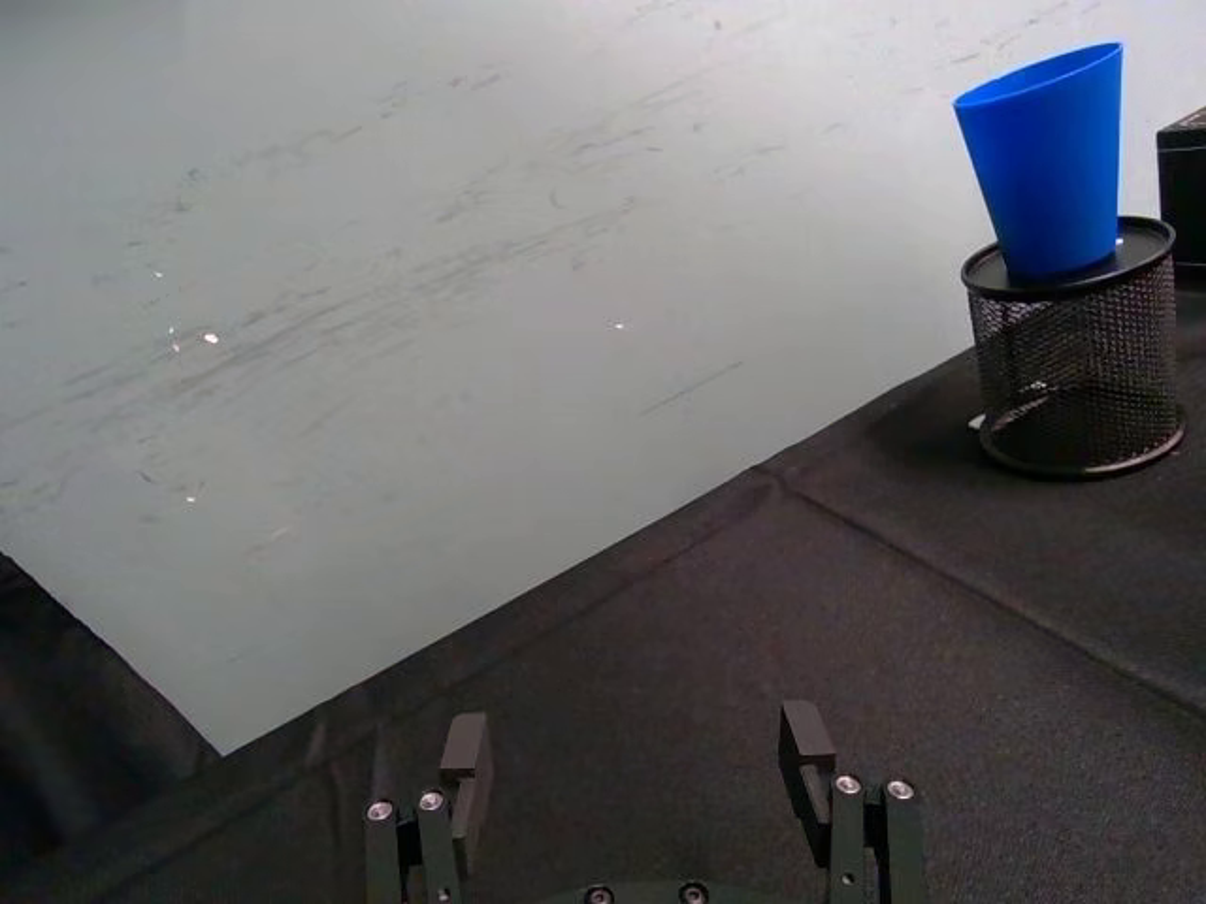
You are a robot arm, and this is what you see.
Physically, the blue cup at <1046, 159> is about 97 mm in length.
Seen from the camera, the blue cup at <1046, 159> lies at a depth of 302 mm.
